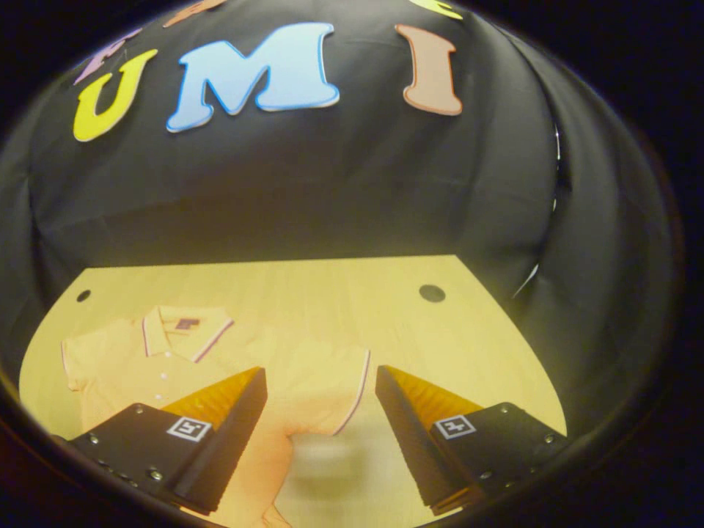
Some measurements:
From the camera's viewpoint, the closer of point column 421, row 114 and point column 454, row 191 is point column 421, row 114.
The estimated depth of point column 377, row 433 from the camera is 18.9 cm.
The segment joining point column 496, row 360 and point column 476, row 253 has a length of 35.2 cm.
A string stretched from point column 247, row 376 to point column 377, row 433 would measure 17.4 cm.
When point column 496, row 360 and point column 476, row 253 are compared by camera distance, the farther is point column 476, row 253.
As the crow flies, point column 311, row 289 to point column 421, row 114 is 46.4 cm.
